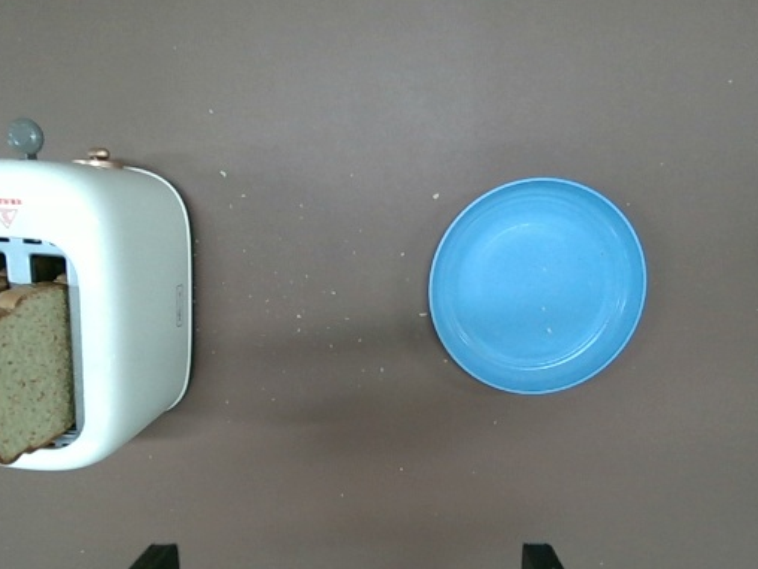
Splitting the photo into two halves along a vertical line through the gripper, is the toaster found in the left or right part?
left

Which way should the wrist camera pan, right or left, to push the toaster out of the image soonest?
right

